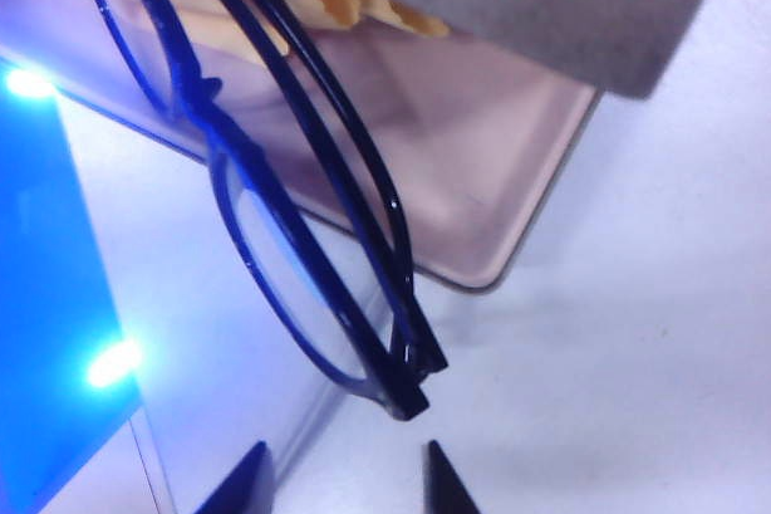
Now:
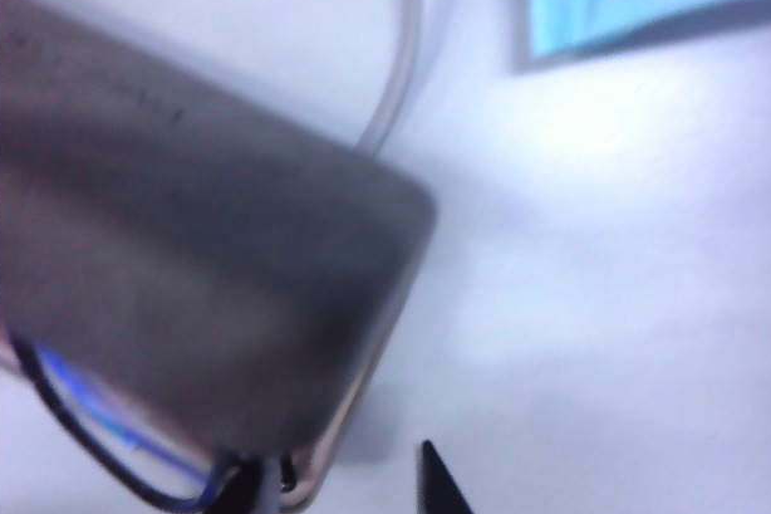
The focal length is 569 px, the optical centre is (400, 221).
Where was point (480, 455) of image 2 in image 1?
[652, 260]
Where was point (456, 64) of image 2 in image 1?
out of view
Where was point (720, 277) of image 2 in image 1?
out of view
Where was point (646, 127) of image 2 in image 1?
out of view
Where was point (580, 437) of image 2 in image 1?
[759, 242]
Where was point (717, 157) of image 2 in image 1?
out of view
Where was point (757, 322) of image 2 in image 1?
out of view
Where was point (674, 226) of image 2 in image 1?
out of view
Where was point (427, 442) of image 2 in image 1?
on the gripper
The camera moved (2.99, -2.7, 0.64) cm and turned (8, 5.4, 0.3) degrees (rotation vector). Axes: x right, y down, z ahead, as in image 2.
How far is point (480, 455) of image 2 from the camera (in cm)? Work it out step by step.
Match in image 1: (652, 260)
Lens distortion: small
With the camera's turn undone = (652, 260) rotated by (-8, -5.4, -0.3) degrees = (595, 337)
Shift in y = 337 - 455 = -118 px
Pixels from centre = 337 - 221 = 116 px
Depth = (focal length × move down - pixels from centre × move ahead) / shift = (569 × (-2.7) - 116 × 0.64) / (-118) = (-1536.3 - 74.24) / (-118) = -1610.54 / (-118) = 13.6 cm
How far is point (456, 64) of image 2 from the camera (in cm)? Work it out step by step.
Match in image 1: out of view, so can't triangulate
Depth ≈ 13.0 cm
